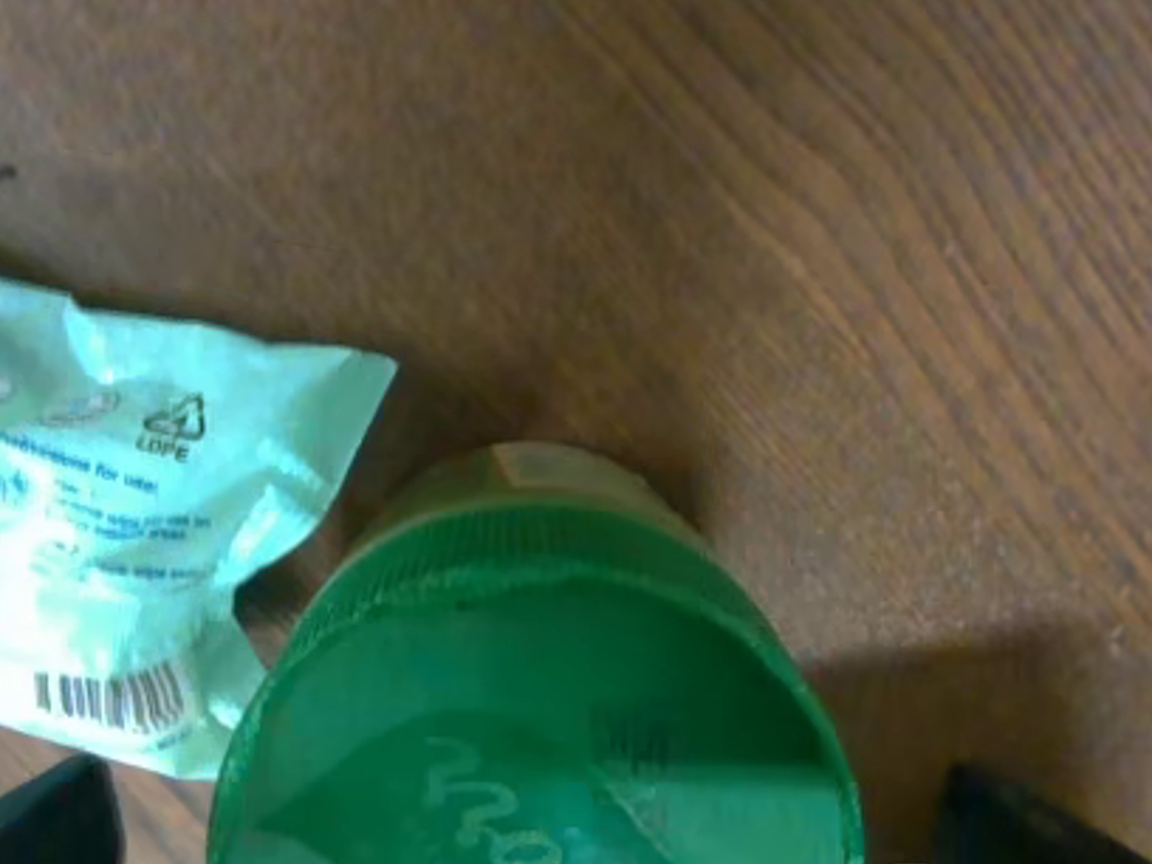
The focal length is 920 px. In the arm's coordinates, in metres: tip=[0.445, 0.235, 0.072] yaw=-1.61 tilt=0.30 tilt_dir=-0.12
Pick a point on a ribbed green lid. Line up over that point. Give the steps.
Ribbed green lid: at (540, 800)
Going straight down, the gripper lands at: (509, 810)
Gap right in the picture ≈ 0.003 m
Gap up in the picture ≈ 0.004 m
Picture right, in the arm's axes = (cos(yaw), sin(yaw)) = (cos(-1.61), sin(-1.61)) = (-0.039, -0.999)
Picture up, in the arm's axes = (-sin(yaw), cos(yaw)) = (0.999, -0.039)
Move = gap right × picture right + gap up × picture up = 0.003 × (-0.039, -0.999) + 0.004 × (0.999, -0.039) = (0.004, -0.003) m
New position = tip + move = (0.445, 0.235) + (0.004, -0.003) = (0.449, 0.232) m
Distance to move = √(0.004² + (-0.003)²) = 0.005 m
Lined up already (within 0.02 m)? 0.005 < 0.02, so yes
